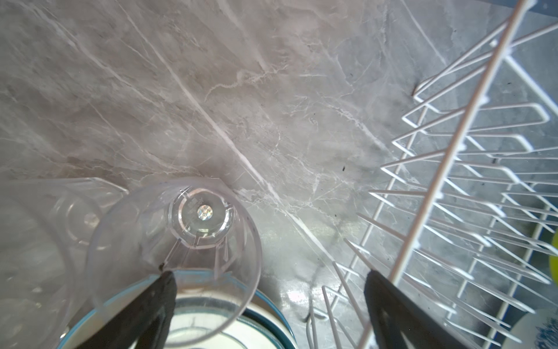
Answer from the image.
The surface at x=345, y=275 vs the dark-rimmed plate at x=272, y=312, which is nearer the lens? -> dark-rimmed plate at x=272, y=312
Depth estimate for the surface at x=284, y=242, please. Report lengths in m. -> 0.205
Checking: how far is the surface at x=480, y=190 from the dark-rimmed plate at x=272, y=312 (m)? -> 0.297
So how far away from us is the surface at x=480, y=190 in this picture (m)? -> 0.252
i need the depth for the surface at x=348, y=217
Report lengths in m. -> 0.218
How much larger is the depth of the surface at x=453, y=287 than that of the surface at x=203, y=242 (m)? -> 0.069
